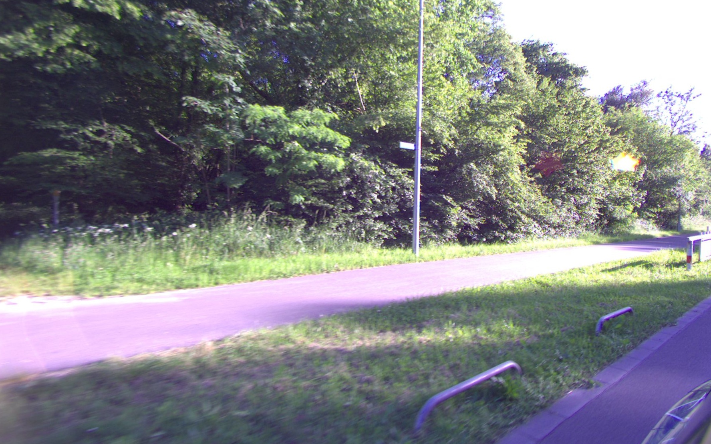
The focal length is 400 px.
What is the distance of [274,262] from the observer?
8435mm

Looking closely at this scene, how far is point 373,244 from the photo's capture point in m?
12.1

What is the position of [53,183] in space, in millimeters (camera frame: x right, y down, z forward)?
(-8275, -1005, 10955)

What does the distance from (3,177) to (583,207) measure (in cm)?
2393

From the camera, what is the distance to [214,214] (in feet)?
35.6

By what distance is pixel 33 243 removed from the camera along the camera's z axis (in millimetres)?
8903

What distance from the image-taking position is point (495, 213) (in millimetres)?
15856

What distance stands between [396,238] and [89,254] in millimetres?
8272

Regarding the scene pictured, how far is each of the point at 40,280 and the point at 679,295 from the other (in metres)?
11.7

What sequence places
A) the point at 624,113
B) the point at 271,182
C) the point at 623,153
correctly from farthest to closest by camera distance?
the point at 624,113, the point at 623,153, the point at 271,182

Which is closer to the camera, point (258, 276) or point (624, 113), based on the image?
point (258, 276)

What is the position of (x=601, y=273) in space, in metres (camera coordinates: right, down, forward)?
(6.06, 1.22, 9.77)

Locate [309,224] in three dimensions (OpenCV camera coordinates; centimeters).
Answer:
(-137, 7, 1189)

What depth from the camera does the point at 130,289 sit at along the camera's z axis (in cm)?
668

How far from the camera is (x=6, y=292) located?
6.26m

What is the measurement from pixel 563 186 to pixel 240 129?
48.7ft

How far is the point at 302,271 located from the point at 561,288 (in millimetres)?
5288

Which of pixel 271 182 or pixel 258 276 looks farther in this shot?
pixel 271 182

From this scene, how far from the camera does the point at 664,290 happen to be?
779 centimetres

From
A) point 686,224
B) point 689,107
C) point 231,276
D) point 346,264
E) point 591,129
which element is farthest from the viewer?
point 689,107

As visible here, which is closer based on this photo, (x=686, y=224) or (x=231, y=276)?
(x=231, y=276)

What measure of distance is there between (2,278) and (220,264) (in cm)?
364

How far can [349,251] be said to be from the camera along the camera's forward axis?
11117mm
